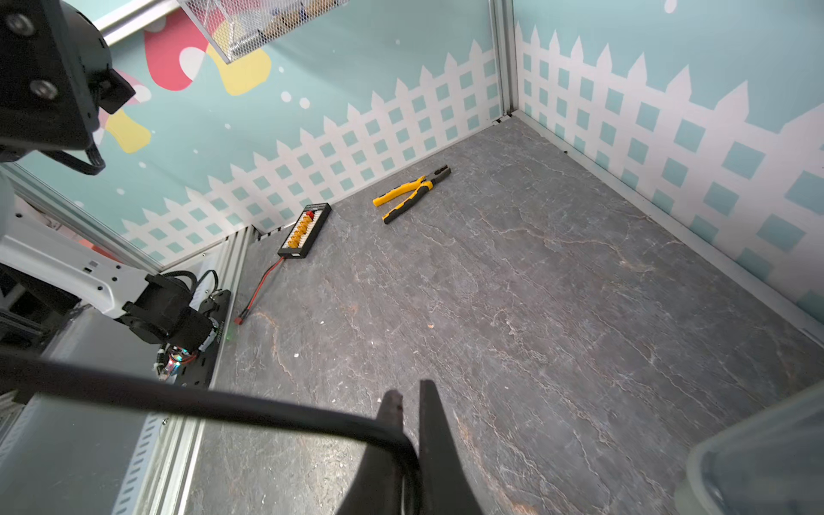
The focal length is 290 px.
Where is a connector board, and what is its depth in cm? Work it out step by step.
Pixel: (304, 231)
Edges: (289, 257), (321, 203)
Apparent span = sqrt((321 - 289)^2 + (257 - 203)^2) = 63 px
True span: about 14.2 cm
Distance from the camera = focal length * true span / apparent span = 290 * 14.2 / 63 = 65.4 cm
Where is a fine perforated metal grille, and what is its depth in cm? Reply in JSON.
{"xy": [238, 25], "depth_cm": 40.9}
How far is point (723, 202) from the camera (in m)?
0.34
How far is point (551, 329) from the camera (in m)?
0.35
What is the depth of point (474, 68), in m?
0.66
